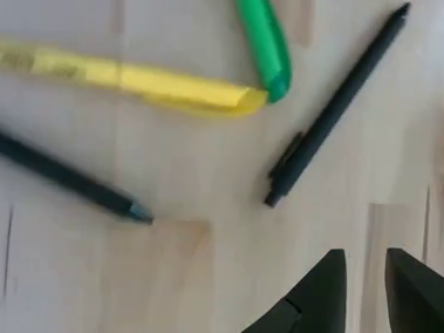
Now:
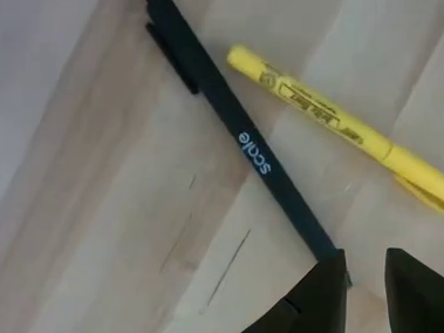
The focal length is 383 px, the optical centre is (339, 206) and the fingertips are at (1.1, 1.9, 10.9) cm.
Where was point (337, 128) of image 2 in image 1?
[46, 70]
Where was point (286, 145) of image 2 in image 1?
[1, 105]
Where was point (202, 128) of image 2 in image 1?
out of view
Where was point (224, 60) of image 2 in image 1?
out of view
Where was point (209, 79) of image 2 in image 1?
out of view
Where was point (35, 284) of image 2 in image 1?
out of view
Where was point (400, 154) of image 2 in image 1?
[137, 74]
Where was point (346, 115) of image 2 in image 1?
[52, 52]
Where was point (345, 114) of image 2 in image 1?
[50, 51]
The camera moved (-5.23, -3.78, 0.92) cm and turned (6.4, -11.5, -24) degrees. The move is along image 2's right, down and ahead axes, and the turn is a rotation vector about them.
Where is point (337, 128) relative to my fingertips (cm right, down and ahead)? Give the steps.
Match in image 1: (46, 70)
Lens distortion: small
With the camera's turn undone = (46, 70) rotated by (-6.4, 11.5, 24) degrees = (218, 50)
Shift in x = 218 - 337 = -119 px
Pixels from centre = 218 - 339 = -121 px
Depth = (focal length * move right - pixels from centre * move ahead) / shift = (383 * (-5.23) - (-121) * 0.92) / (-119) = (-2003.09 - (-111.32)) / (-119) = -1891.77 / (-119) = 15.9 cm
Right of the camera = (x - centre x) * depth / focal length = (337 - 339) * 15.9 / 383 = -0.1 cm
Down from the camera = (y - centre y) * depth / focal length = (128 - 206) * 15.9 / 383 = -3.2 cm
Offset = (right, down, depth) - fingertips = (-0.1, -3.2, 15.9) - (1.1, 1.9, 10.9) = (-1.2, -5.1, 5.0) cm
Is that point where the fingertips would close? no
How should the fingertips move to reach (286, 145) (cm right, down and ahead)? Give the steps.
Match in image 1: (1, 105)
Lens distortion: small
With the camera's turn undone = (1, 105) rotated by (-6.4, 11.5, 24) degrees = (174, 65)
Shift in x = 174 - 286 = -112 px
Pixels from centre = 174 - 339 = -165 px
Depth = (focal length * move right - pixels from centre * move ahead) / shift = (383 * (-5.23) - (-165) * 0.92) / (-112) = (-2003.09 - (-151.8)) / (-112) = -1851.29 / (-112) = 16.5 cm
Right of the camera = (x - centre x) * depth / focal length = (286 - 339) * 16.5 / 383 = -2.3 cm
Down from the camera = (y - centre y) * depth / focal length = (145 - 206) * 16.5 / 383 = -2.6 cm
Offset = (right, down, depth) - fingertips = (-2.3, -2.6, 16.5) - (1.1, 1.9, 10.9) = (-3.4, -4.5, 5.6) cm
Is that point where the fingertips would close? no
